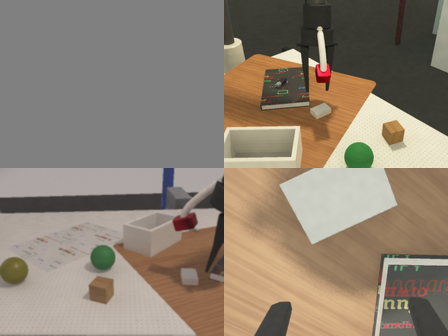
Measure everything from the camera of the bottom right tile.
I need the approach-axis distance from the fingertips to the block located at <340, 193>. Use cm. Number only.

3

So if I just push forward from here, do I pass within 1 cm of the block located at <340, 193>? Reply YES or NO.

NO

